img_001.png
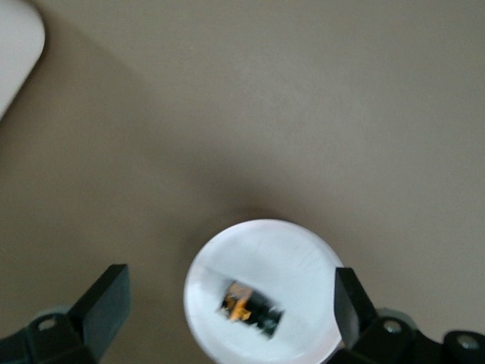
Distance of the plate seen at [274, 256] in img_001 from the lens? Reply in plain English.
It's 40.7 cm away.
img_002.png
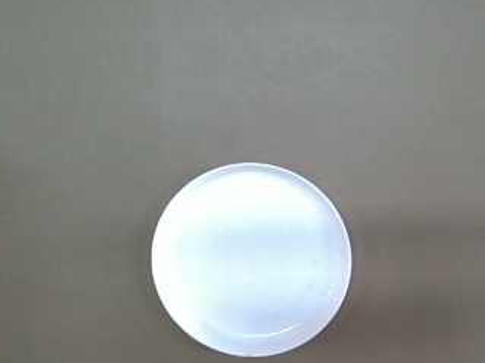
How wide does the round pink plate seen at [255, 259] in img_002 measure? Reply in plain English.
18.7 cm wide.
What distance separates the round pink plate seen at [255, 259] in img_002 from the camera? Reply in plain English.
Looks like 56.3 cm.
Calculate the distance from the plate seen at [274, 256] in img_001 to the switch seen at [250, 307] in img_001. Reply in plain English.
Roughly 6.2 cm in a straight line.
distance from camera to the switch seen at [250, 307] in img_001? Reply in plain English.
Approximately 37.7 cm.
